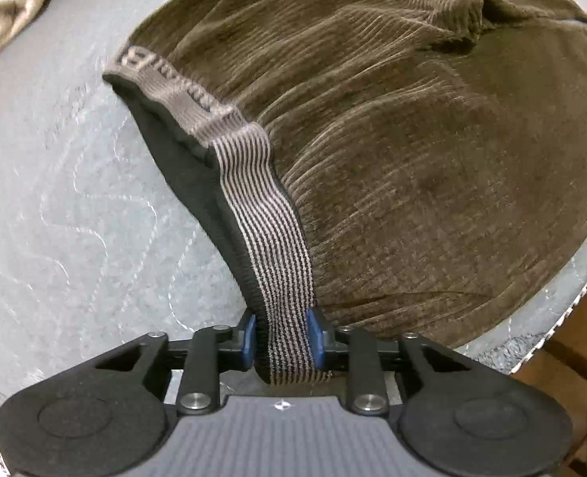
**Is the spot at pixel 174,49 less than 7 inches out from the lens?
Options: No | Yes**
No

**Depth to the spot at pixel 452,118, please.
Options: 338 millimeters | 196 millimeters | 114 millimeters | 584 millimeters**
196 millimeters

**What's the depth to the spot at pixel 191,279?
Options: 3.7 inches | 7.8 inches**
7.8 inches

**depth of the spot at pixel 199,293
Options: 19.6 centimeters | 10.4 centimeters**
19.6 centimeters

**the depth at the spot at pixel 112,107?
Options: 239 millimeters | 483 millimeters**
239 millimeters

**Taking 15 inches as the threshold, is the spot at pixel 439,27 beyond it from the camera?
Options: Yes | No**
No

